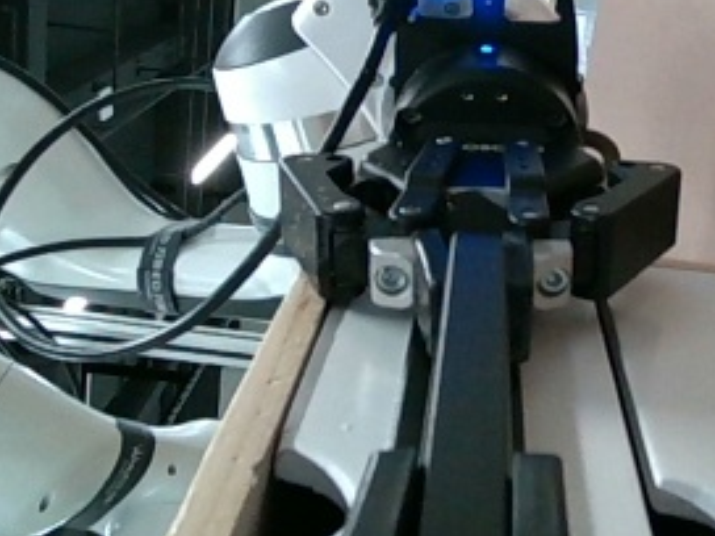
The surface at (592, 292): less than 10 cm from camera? nope
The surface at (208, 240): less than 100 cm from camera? yep
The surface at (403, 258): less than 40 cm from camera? yep
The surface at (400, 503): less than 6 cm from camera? nope
